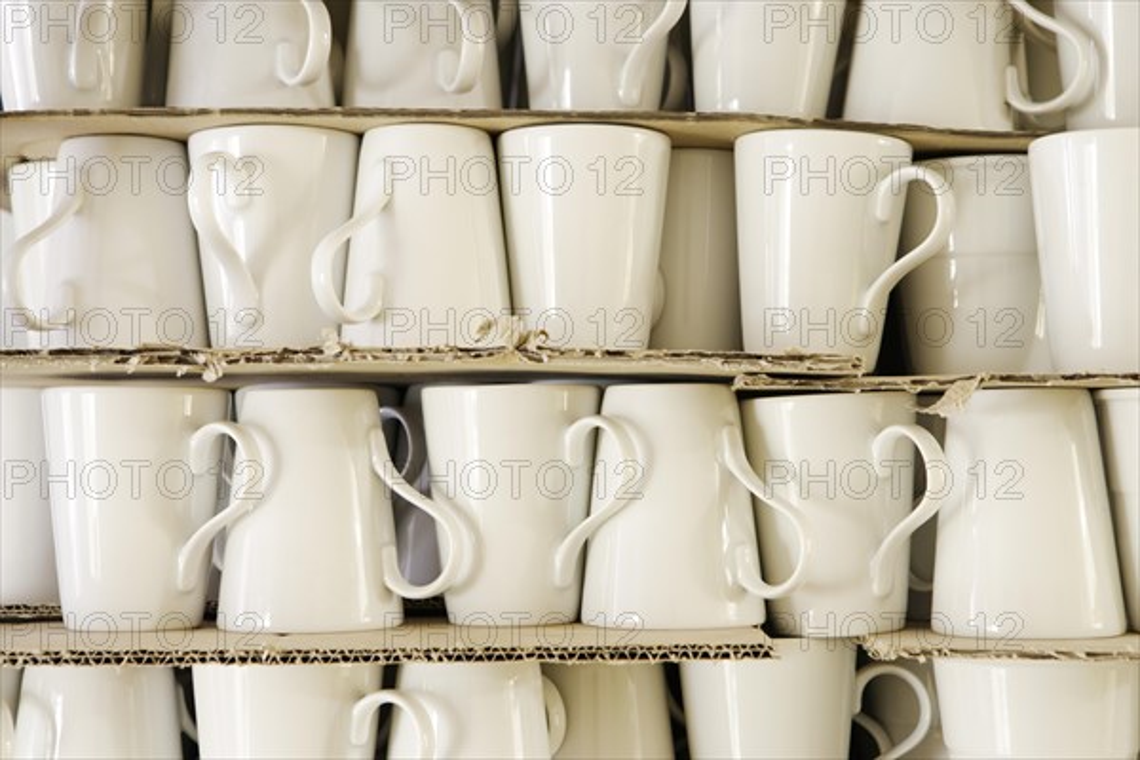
(1) In this picture, how far from the camera is the white ceramic mug at (517, 494) in cm? Spell it out.
Solution: One hundred five centimetres.
(2) What's the depth to the curved handle loop at (601, 513) in cm? Spell it out.
Solution: One hundred five centimetres.
(3) What's the distance to the point at (639, 198) from the camera position in cm? Spell it out.
Solution: One hundred six centimetres.
(4) What's the depth to the mug handle at (432, 508) in cm? Spell it out.
Solution: One hundred five centimetres.
(5) Camera distance of the point at (94, 616) in cm? Spell it out.
Solution: One hundred five centimetres.
(6) Depth reading at the point at (762, 437) in cm? Spell it out.
Solution: One hundred nine centimetres.
(7) Tell me the distance from the viewpoint to the point at (730, 449). Measure in cm. Spell it out.
Solution: One hundred six centimetres.
(8) how far apart the mug handle at (432, 508) and the curved handle loop at (601, 513)
Measure in cm. Spell it out.
Solution: Eight centimetres.
